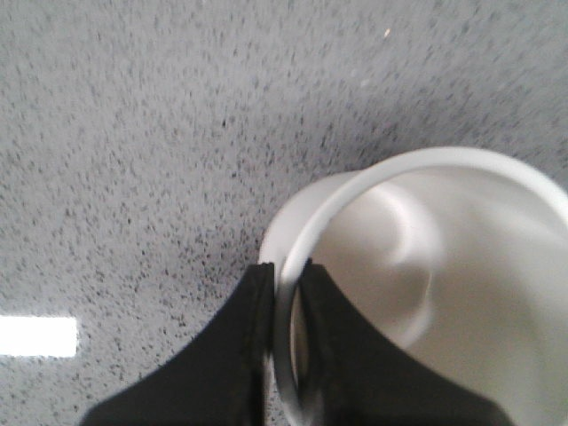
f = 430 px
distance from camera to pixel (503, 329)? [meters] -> 0.151 m.
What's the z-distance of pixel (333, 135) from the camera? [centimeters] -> Looks like 22.2 cm.
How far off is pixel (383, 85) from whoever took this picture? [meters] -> About 0.220 m from the camera.
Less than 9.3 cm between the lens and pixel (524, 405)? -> No
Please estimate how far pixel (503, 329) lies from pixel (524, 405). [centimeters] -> About 2.5 cm, straight-line.
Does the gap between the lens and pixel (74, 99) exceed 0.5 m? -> No
